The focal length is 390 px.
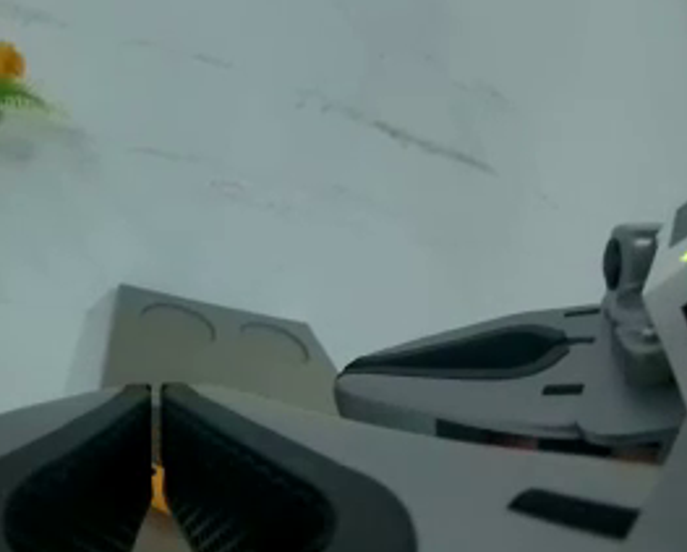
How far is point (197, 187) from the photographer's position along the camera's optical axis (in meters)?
0.401

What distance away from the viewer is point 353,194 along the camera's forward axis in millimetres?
538

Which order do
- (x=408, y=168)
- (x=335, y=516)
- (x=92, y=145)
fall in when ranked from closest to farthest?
(x=335, y=516)
(x=92, y=145)
(x=408, y=168)

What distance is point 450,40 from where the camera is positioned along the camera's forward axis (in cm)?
54.0

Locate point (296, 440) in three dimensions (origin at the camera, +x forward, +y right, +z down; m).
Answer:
(0.086, -0.008, 0.035)

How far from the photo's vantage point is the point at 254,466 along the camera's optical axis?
7.9cm

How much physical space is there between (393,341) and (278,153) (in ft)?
1.344

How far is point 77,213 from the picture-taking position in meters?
0.332

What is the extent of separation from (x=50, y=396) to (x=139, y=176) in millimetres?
233

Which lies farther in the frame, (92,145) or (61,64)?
(92,145)

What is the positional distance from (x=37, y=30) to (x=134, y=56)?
99 millimetres

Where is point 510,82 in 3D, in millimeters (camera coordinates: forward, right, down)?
(657, 300, -302)

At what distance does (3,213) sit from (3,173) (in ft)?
0.139

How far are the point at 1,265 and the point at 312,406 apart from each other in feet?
1.126

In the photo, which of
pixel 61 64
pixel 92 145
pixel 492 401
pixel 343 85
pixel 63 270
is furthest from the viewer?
pixel 343 85

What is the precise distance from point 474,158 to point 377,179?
20.8cm

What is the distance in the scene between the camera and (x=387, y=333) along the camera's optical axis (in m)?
0.710

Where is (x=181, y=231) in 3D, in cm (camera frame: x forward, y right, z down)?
(41.2, -17.4, -4.7)

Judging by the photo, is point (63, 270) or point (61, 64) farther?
point (63, 270)

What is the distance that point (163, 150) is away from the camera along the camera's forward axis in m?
0.360

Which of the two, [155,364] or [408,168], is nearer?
[155,364]

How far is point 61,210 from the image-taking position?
321 mm

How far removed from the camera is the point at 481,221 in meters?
0.744
